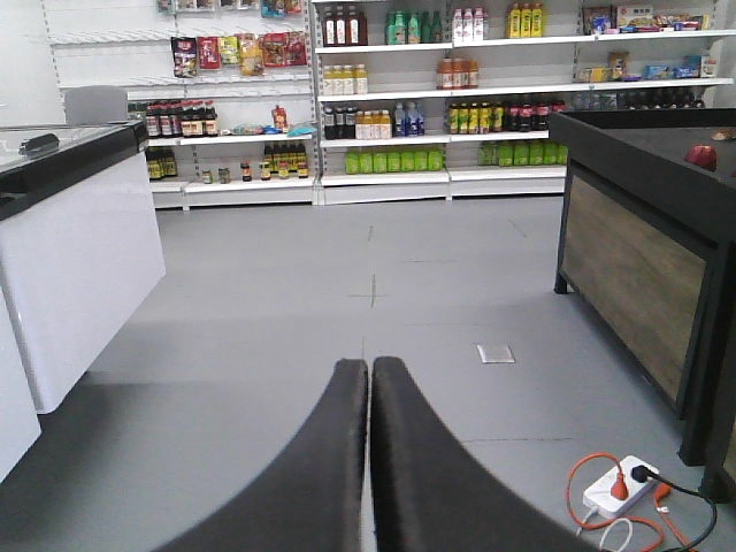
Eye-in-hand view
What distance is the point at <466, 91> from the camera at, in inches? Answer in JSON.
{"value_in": 149.9}

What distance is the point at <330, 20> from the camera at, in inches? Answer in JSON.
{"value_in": 144.5}

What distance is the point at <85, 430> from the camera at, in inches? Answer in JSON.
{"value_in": 67.2}

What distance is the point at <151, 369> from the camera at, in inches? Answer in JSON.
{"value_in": 79.1}

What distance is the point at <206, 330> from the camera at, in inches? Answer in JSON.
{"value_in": 89.4}

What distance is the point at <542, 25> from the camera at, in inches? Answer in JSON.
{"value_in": 147.3}

